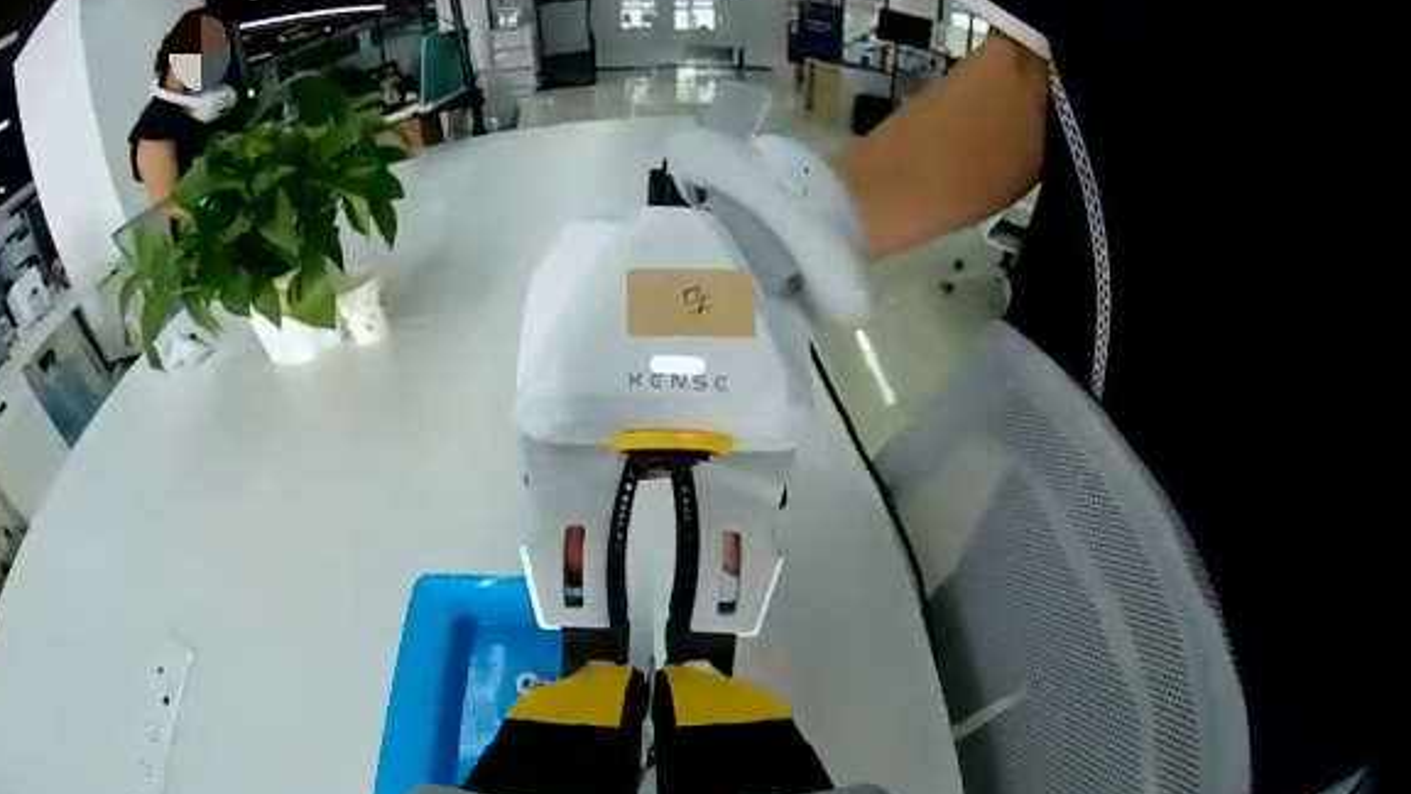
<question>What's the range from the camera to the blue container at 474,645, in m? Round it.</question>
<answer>It's roughly 0.31 metres from the lens.</answer>
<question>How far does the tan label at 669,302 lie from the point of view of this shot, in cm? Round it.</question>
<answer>I'd estimate 10 centimetres.</answer>
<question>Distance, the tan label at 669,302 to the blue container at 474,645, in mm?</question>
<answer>They're about 287 millimetres apart.</answer>
